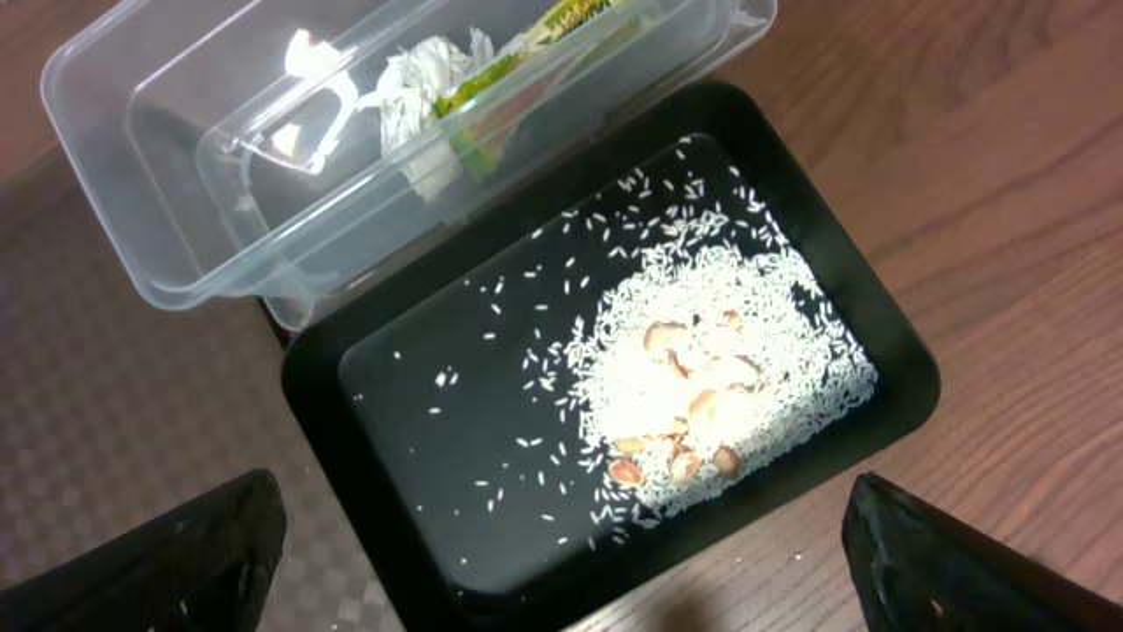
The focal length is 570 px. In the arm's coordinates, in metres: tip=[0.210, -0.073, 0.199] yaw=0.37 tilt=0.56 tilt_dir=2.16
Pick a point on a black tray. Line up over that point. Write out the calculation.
Black tray: pixel (404, 457)
Going straight down, the gripper lands at: (610, 425)
Offset right in the image ≈ -0.114 m
Offset up in the image ≈ -0.020 m
Image right, in the arm's axes = (cos(yaw), sin(yaw)) = (cos(0.37), sin(0.37)) = (0.932, 0.362)
Image up, in the arm's axes = (-sin(yaw), cos(yaw)) = (-0.362, 0.932)
Move = offset right × image right + offset up × image up = -0.114 × (0.932, 0.362) + (-0.020) × (-0.362, 0.932) = (-0.099, -0.060) m
Goal = tip + move = (0.210, -0.073) + (-0.099, -0.060) = (0.111, -0.133) m
Distance to move = √((-0.099)² + (-0.060)²) = 0.116 m
Lined up before moving (within 0.02 m)? 0.116 ≥ 0.02, so no
